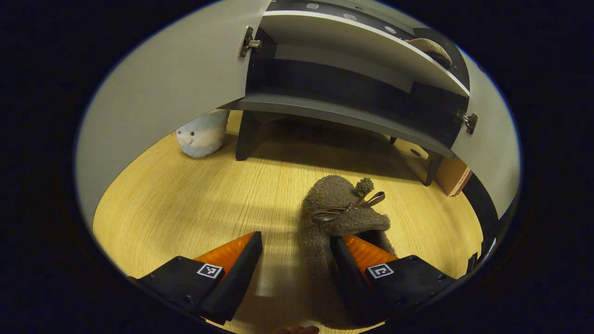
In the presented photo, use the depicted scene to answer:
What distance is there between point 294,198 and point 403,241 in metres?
0.199

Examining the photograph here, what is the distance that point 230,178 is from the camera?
0.751ft

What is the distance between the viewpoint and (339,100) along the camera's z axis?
0.292 metres

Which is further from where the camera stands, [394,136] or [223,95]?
[394,136]

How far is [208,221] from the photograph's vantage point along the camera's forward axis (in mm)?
160

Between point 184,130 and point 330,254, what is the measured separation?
1.010 feet

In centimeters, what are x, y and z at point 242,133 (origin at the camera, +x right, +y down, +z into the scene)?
(-9.4, -7.0, 23.8)

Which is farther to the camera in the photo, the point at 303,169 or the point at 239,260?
the point at 303,169

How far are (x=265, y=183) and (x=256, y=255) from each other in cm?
13.5

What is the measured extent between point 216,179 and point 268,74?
0.365 m

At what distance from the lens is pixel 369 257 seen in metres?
0.084

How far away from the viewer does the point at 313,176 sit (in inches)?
10.37

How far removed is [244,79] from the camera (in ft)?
0.547

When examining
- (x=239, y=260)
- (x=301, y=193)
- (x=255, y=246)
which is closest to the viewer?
(x=239, y=260)

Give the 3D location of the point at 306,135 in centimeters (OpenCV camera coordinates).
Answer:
(2.6, -10.6, 39.5)

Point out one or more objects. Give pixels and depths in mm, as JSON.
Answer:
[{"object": "pale wood-grain floor", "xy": [185, 208], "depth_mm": 163}]

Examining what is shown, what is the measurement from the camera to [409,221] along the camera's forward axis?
198 mm

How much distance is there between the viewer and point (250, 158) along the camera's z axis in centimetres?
27.7
